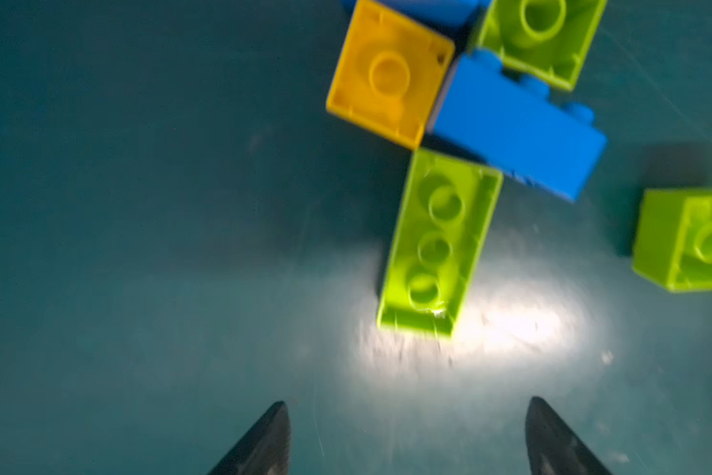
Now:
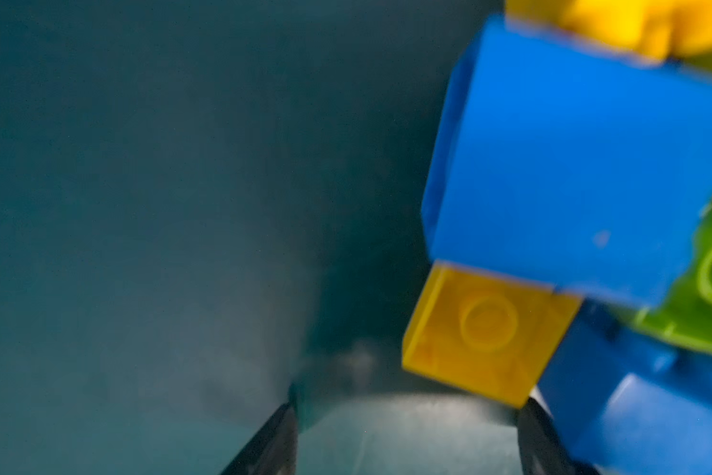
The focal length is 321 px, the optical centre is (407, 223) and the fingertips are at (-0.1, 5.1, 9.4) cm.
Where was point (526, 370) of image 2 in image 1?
[419, 115]
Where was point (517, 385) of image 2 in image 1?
[412, 128]
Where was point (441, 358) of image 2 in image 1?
[354, 102]
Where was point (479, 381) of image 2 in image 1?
[385, 124]
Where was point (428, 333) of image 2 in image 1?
[343, 79]
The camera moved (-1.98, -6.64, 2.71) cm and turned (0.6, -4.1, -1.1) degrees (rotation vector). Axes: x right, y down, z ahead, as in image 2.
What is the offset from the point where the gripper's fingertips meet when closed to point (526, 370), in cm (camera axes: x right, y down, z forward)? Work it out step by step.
Same point in image 1: (419, 115)
Lens distortion: small, but non-square pixels can throw off triangulation
Depth by eye ≈ 7.7 cm
Right of the camera ≈ 2.9 cm
Down from the camera ≈ 3.3 cm
Offset = (right, down, depth) - fingertips = (2.9, 3.3, 7.7) - (-0.1, 5.1, 9.4) = (3.0, -1.8, -1.7) cm
Between the fingers? no
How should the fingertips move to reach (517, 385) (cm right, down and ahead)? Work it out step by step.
Same point in image 1: (412, 128)
Lens distortion: small
Without the rotation = (412, 128) rotated by (-0.6, 4.1, 1.1) degrees = (437, 132)
Shift in y = 132 - 385 = -253 px
Pixels from centre = 132 - 223 = -91 px
Depth = (focal length · move down - pixels from centre · move ahead) / shift = (321 · (-6.64) - (-91) · 2.71) / (-253) = (-2131.44 - (-246.61)) / (-253) = -1884.83 / (-253) = 7.4 cm
Right of the camera ≈ 2.5 cm
Down from the camera ≈ 3.5 cm
Offset = (right, down, depth) - fingertips = (2.5, 3.5, 7.4) - (-0.1, 5.1, 9.4) = (2.6, -1.6, -2.0) cm
Between the fingers? no
